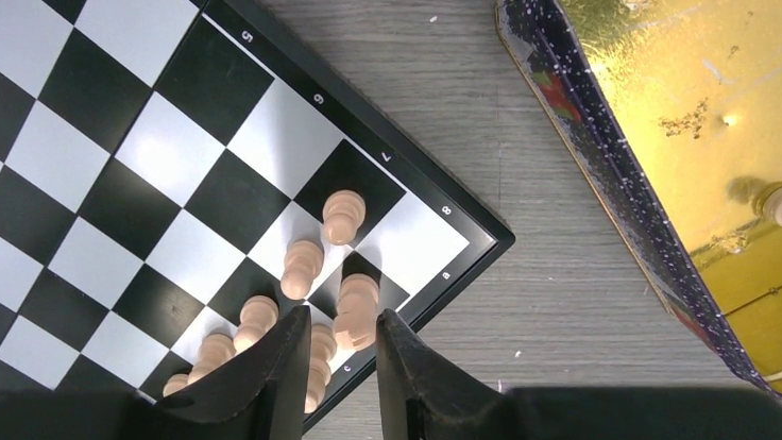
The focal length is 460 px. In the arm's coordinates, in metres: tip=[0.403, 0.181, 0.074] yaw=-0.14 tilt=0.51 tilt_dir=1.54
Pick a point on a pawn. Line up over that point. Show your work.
Pawn: pixel (343, 207)
Going straight down, the gripper lands at: (348, 267)
Gap right in the image ≈ 0.000 m
Gap up in the image ≈ 0.028 m
Image right, in the arm's axes = (cos(yaw), sin(yaw)) = (cos(-0.14), sin(-0.14)) = (0.990, -0.140)
Image up, in the arm's axes = (-sin(yaw), cos(yaw)) = (0.140, 0.990)
Move = gap right × image right + gap up × image up = 0.000 × (0.990, -0.140) + 0.028 × (0.140, 0.990) = (0.004, 0.028) m
New position = tip + move = (0.403, 0.181) + (0.004, 0.028) = (0.407, 0.209) m
Distance to move = √(0.004² + 0.028²) = 0.028 m
Lined up before the move (within 0.02 m)? 0.028 ≥ 0.02, so no
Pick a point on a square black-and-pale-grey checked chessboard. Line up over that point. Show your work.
Square black-and-pale-grey checked chessboard: pixel (137, 137)
Going straight down, the gripper lands at: (348, 267)
Gap right in the image ≈ -0.079 m
Gap up in the image ≈ 0.052 m
Image right, in the arm's axes = (cos(yaw), sin(yaw)) = (cos(-0.14), sin(-0.14)) = (0.990, -0.140)
Image up, in the arm's axes = (-sin(yaw), cos(yaw)) = (0.140, 0.990)
Move = gap right × image right + gap up × image up = -0.079 × (0.990, -0.140) + 0.052 × (0.140, 0.990) = (-0.071, 0.063) m
New position = tip + move = (0.403, 0.181) + (-0.071, 0.063) = (0.332, 0.244) m
Distance to move = √((-0.071)² + 0.063²) = 0.095 m
Lined up before the move (within 0.02 m)? 0.095 ≥ 0.02, so no
